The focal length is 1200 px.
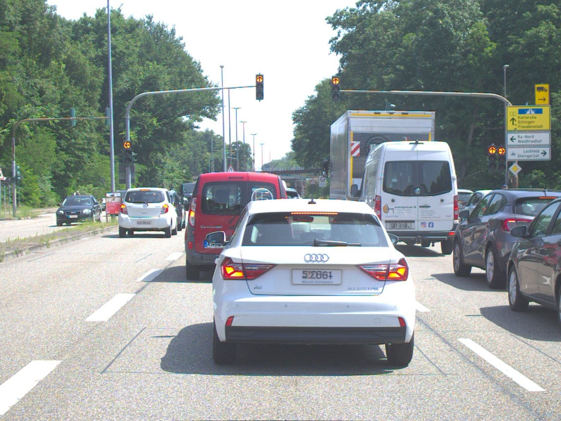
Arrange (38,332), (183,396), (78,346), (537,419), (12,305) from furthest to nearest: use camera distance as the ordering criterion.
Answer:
(12,305) > (38,332) > (78,346) > (183,396) > (537,419)

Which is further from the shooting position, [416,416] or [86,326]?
[86,326]

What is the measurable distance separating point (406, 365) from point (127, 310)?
219 inches

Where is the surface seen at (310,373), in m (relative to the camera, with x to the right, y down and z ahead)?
(0.25, 1.33, 9.93)

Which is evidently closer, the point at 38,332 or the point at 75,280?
the point at 38,332

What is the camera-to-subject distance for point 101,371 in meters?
9.88

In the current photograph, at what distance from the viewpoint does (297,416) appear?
804cm

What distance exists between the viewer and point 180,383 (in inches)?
368

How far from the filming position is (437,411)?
8.33m

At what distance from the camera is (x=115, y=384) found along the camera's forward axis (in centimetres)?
928

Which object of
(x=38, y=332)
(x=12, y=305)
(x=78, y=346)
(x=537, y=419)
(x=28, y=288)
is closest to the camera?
(x=537, y=419)

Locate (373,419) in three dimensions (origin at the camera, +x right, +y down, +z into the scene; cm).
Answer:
(62, 138, 798)

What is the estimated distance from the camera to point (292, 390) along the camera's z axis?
909 centimetres

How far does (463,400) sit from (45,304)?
26.1 feet

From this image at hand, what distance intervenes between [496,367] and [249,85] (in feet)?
146

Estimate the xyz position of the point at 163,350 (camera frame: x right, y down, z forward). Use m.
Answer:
(-1.09, 1.30, 11.25)

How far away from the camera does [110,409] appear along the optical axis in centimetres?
824

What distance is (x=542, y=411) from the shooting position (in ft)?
27.4

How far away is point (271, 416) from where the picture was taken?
8.08 m

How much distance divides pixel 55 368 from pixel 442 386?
3229 millimetres

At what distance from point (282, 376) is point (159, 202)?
26.9 m

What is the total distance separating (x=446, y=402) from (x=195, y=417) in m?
1.94
